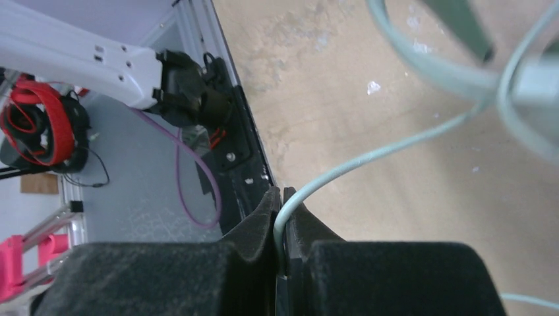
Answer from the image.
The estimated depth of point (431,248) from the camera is 0.034m.
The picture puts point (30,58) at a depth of 0.256m.
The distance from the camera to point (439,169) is 0.317m.
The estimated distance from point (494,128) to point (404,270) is 0.338m.
